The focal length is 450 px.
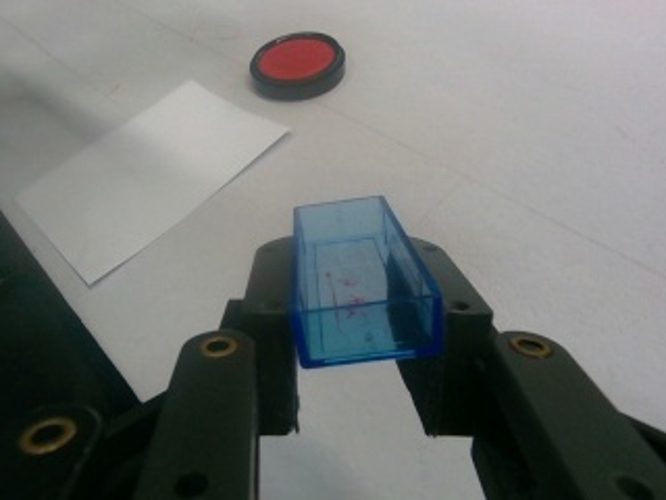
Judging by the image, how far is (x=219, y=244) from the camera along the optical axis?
0.792 ft

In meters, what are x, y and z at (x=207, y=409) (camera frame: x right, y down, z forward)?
(-0.016, 0.020, 0.057)

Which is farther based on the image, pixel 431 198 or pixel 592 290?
pixel 431 198

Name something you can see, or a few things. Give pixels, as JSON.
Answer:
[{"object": "clear blue stamp cap", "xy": [361, 280]}]

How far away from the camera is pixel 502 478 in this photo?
0.220 feet

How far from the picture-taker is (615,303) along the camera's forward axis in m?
0.20

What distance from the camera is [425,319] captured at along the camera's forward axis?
0.08 meters

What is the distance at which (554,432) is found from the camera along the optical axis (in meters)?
0.06

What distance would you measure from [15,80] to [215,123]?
0.669ft

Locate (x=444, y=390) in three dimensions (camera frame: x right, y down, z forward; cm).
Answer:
(1.9, 2.4, 7.8)

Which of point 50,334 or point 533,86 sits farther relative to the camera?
point 533,86

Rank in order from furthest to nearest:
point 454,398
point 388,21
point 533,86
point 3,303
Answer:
1. point 388,21
2. point 533,86
3. point 3,303
4. point 454,398

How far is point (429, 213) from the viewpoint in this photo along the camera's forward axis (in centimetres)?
24.4

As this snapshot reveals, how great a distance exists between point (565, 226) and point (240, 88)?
9.19 inches

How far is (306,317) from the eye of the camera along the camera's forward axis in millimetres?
78

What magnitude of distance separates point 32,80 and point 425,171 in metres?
0.33

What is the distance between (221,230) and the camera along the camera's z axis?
247mm

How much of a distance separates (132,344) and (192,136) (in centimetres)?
15.1
